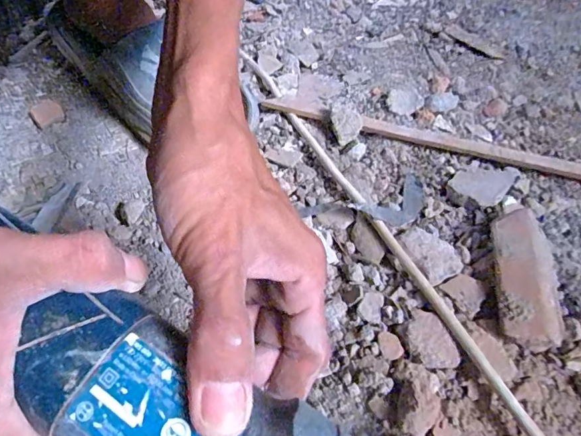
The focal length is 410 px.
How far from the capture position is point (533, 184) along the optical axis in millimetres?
432

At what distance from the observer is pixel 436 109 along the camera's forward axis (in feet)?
1.59

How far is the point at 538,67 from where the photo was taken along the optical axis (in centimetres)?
54.5

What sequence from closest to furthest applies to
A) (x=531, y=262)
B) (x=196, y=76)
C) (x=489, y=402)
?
1. (x=196, y=76)
2. (x=489, y=402)
3. (x=531, y=262)

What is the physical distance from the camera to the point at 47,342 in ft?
0.49

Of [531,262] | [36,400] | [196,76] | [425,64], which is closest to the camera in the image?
[36,400]

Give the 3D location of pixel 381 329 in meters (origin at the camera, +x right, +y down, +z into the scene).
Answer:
(0.071, 0.089, 0.337)

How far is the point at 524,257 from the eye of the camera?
0.36 metres

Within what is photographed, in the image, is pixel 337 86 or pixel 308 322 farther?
pixel 337 86

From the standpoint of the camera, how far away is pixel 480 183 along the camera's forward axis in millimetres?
429

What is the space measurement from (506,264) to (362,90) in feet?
0.85

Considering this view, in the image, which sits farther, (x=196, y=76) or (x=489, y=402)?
(x=489, y=402)

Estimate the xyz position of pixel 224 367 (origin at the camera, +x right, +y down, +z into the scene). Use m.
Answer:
(-0.023, 0.052, 0.143)

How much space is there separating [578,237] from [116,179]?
0.45 meters

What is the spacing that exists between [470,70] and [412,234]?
278 mm

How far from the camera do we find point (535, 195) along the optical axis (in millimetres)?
424

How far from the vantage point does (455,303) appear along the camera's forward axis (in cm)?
35.0

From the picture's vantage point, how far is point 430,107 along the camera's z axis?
0.49 m

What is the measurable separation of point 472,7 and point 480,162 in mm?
315

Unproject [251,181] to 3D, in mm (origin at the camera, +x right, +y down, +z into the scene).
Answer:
(-18, -17, 184)

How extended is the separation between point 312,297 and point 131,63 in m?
0.32

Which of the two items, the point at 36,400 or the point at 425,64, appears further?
the point at 425,64

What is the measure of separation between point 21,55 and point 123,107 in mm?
236
